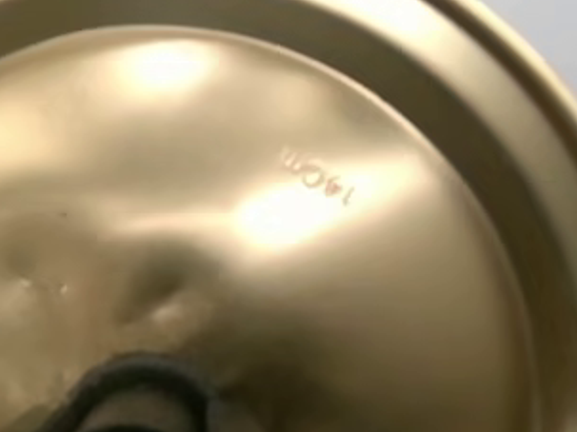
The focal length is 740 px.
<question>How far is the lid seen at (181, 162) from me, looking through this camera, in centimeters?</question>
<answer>13.5 centimeters</answer>
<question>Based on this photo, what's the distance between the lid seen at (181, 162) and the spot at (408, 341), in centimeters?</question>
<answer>5.2 centimeters</answer>
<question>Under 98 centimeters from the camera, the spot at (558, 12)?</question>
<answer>yes</answer>
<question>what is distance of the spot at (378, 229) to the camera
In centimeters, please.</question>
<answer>13.6 centimeters</answer>
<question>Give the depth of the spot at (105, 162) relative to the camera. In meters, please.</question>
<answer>0.133 meters</answer>
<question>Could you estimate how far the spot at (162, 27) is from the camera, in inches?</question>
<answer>5.2 inches</answer>
